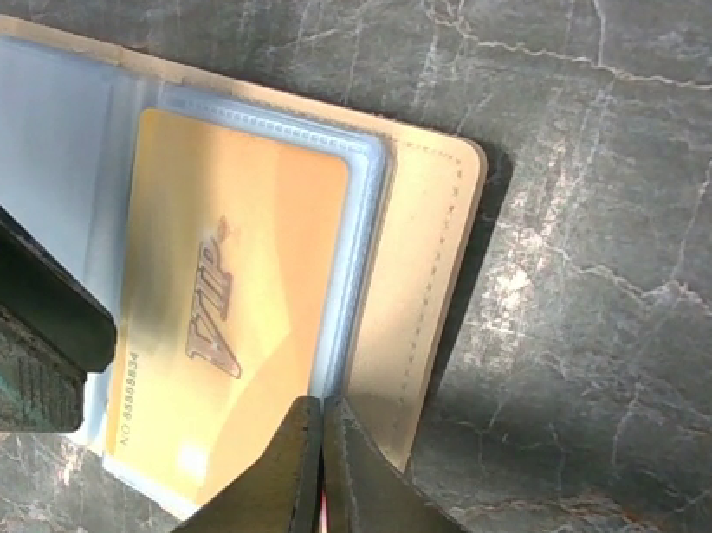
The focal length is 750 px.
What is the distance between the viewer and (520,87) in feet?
0.436

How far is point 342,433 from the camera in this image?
11.7 centimetres

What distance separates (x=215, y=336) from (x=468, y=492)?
63 millimetres

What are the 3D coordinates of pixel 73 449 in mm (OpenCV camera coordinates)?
(-81, 52, 207)

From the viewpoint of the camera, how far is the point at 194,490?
0.555 feet

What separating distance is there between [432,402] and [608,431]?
0.033m

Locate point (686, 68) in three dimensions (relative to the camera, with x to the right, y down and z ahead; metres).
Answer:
(0.050, -0.030, 0.118)

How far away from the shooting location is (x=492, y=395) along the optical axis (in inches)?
5.39

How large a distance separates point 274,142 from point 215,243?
0.084 feet

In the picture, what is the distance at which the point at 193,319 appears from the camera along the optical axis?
16.5cm

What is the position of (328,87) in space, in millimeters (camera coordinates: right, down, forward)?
(-6, -36, 154)

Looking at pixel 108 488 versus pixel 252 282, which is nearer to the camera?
pixel 252 282

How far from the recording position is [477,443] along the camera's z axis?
5.47 inches

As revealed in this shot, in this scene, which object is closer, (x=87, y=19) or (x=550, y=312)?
(x=550, y=312)

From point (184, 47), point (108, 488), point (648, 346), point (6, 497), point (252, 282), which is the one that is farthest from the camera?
point (6, 497)

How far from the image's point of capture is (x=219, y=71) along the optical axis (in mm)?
171

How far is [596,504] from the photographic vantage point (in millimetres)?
127

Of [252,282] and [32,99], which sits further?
[32,99]

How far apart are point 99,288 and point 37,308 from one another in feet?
0.105

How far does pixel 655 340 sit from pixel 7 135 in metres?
0.168

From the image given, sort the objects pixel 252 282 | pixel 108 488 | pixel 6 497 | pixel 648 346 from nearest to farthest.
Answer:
1. pixel 648 346
2. pixel 252 282
3. pixel 108 488
4. pixel 6 497

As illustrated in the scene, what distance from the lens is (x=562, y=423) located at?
0.130 metres

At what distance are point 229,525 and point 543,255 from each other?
0.246 ft
